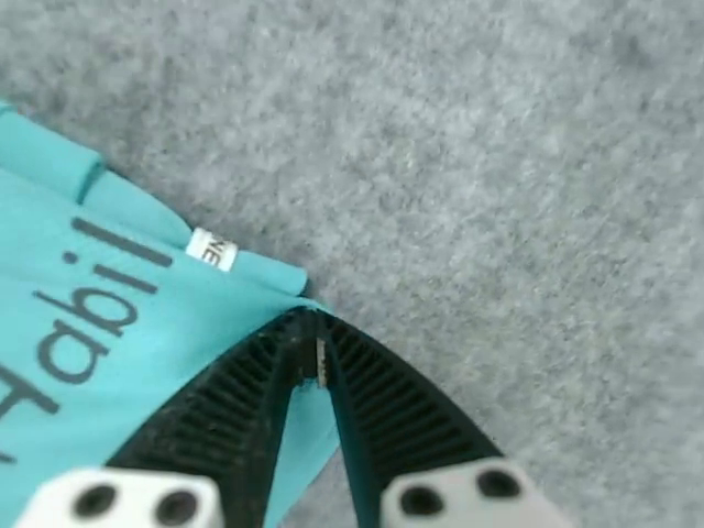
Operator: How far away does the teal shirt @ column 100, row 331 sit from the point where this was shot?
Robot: 11.9 centimetres
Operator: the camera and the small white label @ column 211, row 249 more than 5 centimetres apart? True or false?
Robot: True
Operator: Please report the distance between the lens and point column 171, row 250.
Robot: 11.8 centimetres
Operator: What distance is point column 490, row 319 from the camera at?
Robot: 13.7 centimetres
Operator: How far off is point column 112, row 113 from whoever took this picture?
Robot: 11.5 centimetres
